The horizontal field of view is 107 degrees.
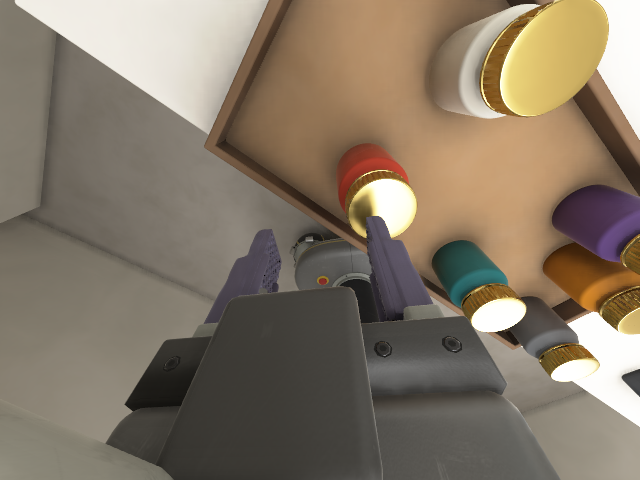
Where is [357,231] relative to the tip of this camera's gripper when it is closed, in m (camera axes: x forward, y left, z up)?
(0.012, -0.026, 0.007)

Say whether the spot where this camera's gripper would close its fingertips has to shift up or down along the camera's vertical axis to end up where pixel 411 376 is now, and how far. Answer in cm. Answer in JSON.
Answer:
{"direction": "down", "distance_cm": 3.2}

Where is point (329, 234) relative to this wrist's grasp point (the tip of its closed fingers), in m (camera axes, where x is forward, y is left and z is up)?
(0.993, -0.045, 0.027)

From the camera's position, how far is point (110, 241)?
1194mm

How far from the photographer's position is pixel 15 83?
732mm

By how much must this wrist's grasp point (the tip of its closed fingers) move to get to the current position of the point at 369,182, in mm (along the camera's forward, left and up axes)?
(-8, -31, 37)

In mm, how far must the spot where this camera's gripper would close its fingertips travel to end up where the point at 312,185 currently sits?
102

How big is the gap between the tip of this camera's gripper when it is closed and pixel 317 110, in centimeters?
12.3

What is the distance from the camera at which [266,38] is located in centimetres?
16.4

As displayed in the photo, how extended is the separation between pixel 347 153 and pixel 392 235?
0.090 m

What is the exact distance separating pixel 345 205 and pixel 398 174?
42 millimetres

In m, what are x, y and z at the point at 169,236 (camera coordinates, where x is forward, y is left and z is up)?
(1.172, 0.741, 0.017)

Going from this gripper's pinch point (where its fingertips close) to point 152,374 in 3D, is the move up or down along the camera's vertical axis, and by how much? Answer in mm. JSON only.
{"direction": "down", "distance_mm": 38}

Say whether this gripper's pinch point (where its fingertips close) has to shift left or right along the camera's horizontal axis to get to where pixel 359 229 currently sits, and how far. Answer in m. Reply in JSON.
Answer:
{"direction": "right", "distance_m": 0.027}

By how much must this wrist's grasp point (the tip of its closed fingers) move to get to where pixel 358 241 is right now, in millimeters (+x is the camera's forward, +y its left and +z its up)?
(94, -40, -1)

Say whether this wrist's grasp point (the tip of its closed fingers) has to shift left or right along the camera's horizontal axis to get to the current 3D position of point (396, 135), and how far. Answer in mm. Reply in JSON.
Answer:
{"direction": "right", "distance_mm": 69}

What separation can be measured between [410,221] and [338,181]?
67 millimetres

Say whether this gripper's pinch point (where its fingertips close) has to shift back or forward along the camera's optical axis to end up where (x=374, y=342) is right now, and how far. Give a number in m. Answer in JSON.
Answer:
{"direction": "back", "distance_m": 0.092}

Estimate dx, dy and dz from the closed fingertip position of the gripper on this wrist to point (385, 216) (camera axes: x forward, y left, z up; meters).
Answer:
(0.005, -0.044, 0.017)

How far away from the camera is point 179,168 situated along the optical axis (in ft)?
3.239
